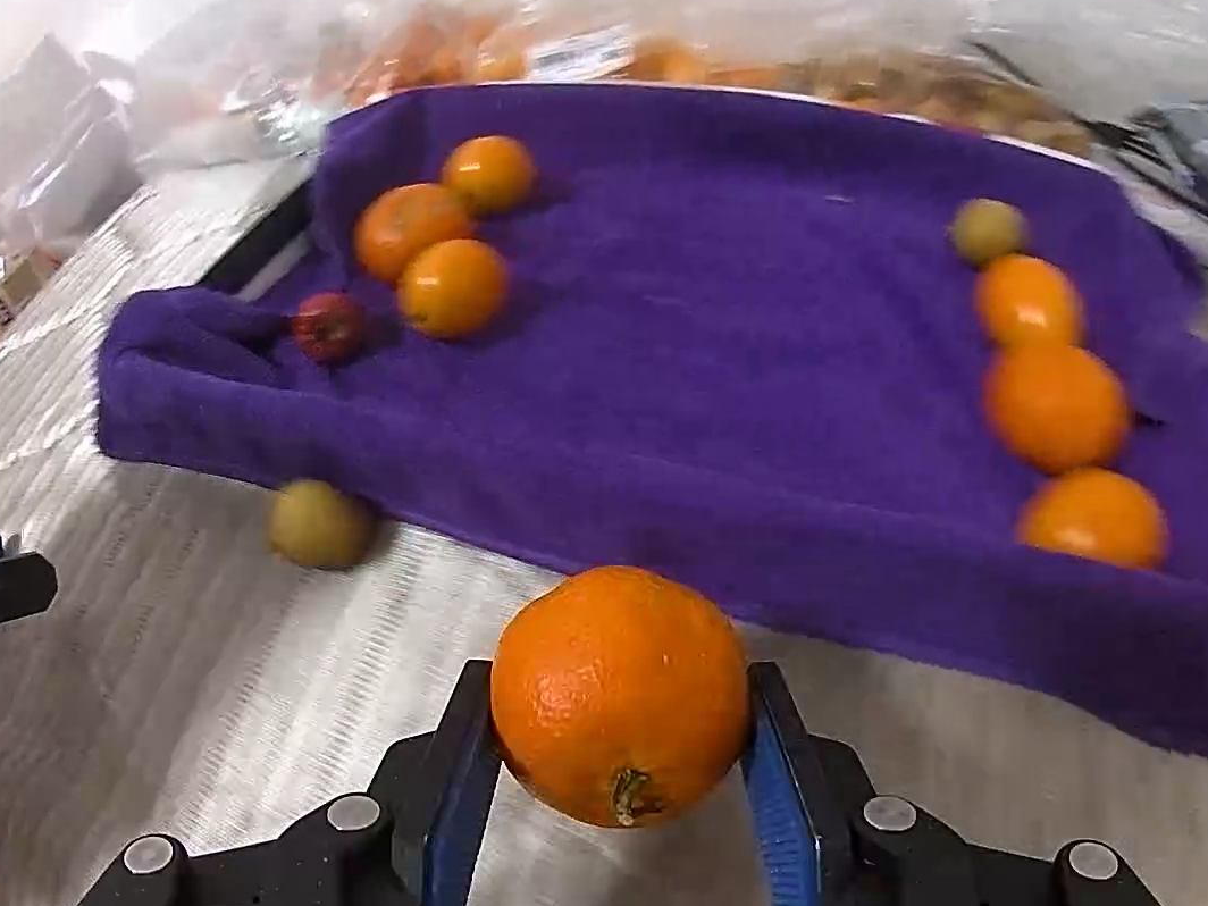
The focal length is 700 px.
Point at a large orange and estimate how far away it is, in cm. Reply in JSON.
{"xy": [622, 715], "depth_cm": 9.3}
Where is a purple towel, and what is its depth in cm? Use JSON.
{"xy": [723, 383], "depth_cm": 19.4}
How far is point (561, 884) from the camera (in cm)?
12.4
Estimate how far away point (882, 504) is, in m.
0.17
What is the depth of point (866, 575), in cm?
13.3
